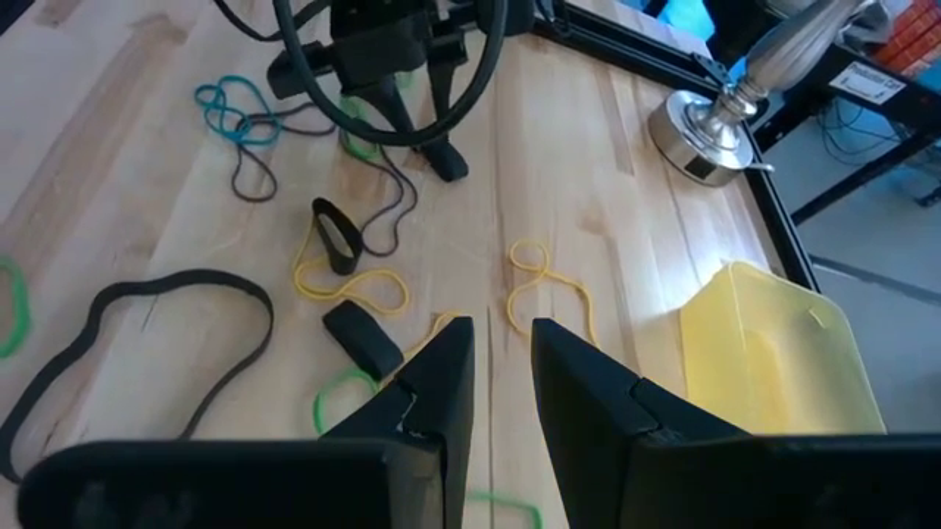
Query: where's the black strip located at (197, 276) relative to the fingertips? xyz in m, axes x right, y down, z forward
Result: (-0.172, -0.010, 0.176)
